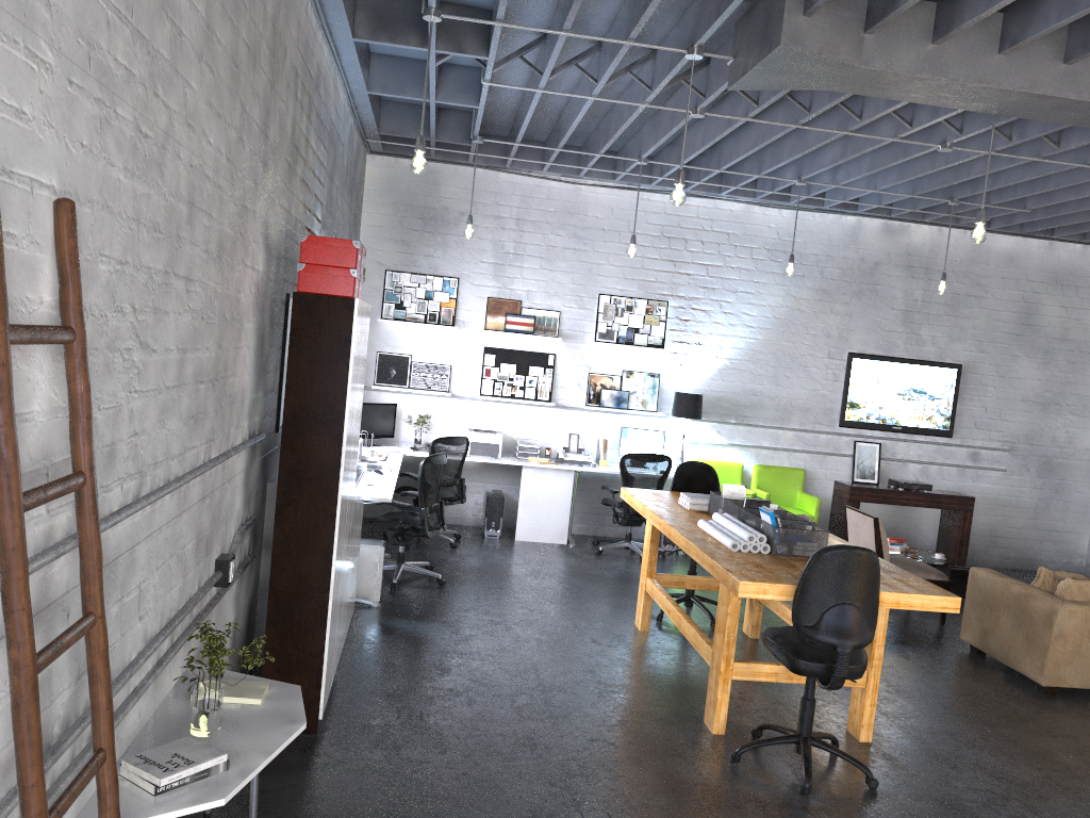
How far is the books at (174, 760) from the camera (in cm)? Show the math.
Endpoints: (126, 778), (219, 750)
Real span ≈ 29.0 cm
Span in the image = sqrt((219 - 126)^2 + (778 - 750)^2) = 97 px
Focal length ≈ 940 px
Depth = focal length * real span / span in the image = 940 * 29.0 / 97 = 281.0 cm
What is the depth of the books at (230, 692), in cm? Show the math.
Endpoints: (190, 690), (267, 690)
Real span ≈ 28.2 cm
Span in the image = 267 - 190 = 77 px
Depth = focal length * real span / span in the image = 940 * 28.2 / 77 = 344.3 cm
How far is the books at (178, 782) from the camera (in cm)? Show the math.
Endpoints: (119, 768), (227, 768)
Real span ≈ 32.2 cm
Span in the image = 227 - 119 = 108 px
Depth = focal length * real span / span in the image = 940 * 32.2 / 108 = 280.3 cm
